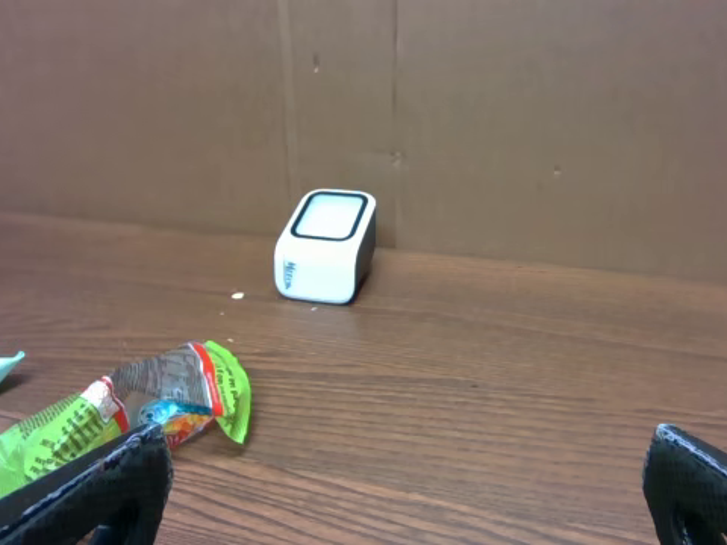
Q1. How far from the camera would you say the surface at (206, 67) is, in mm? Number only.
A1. 644

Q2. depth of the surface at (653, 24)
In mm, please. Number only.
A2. 476

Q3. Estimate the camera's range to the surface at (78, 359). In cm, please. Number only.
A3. 45.1

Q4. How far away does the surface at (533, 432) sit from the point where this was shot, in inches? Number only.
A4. 13.7

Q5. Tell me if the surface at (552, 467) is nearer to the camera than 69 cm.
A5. yep

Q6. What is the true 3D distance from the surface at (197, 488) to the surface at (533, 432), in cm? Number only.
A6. 23.1

